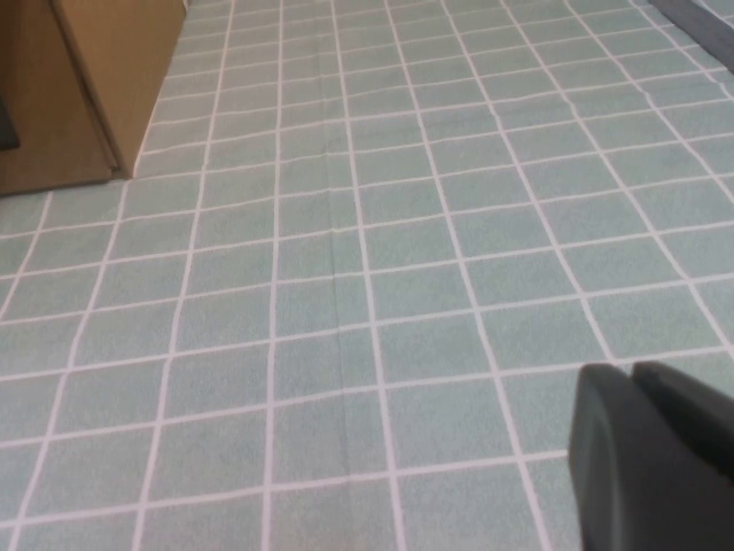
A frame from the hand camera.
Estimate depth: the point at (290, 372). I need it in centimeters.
approximately 30.2cm
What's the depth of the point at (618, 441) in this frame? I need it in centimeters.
approximately 8.3cm
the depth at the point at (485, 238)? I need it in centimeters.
approximately 35.8cm
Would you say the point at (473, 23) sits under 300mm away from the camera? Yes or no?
no
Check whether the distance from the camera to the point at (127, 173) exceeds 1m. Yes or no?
no
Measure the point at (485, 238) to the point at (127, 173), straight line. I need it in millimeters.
approximately 231mm
